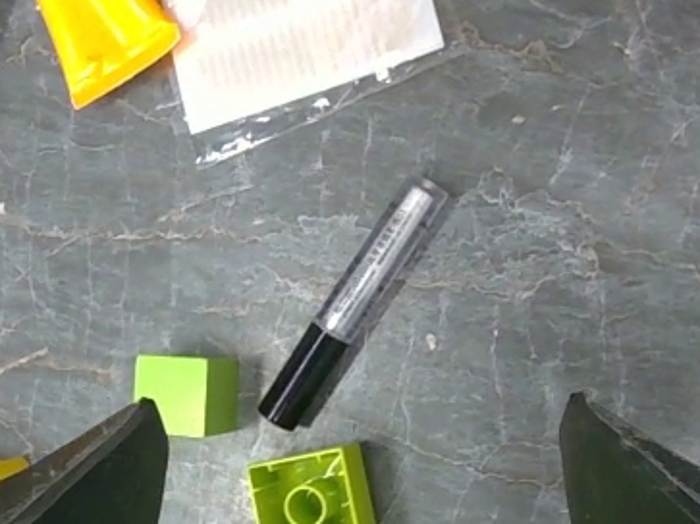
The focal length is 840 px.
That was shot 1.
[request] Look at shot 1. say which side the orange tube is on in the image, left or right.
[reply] left
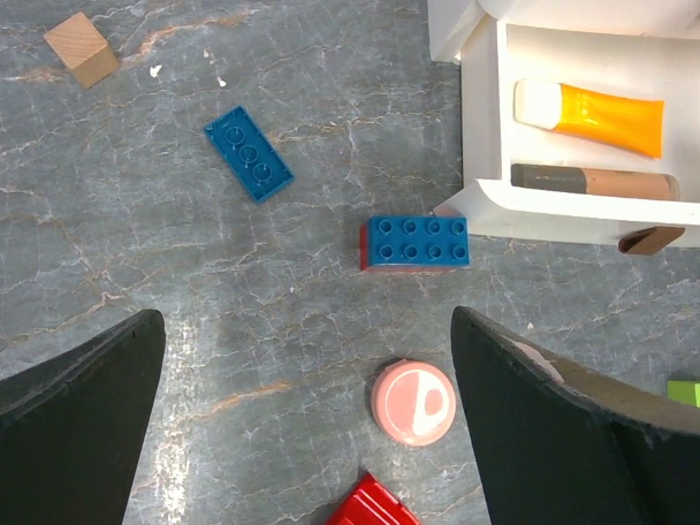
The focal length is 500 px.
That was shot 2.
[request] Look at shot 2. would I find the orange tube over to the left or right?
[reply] right
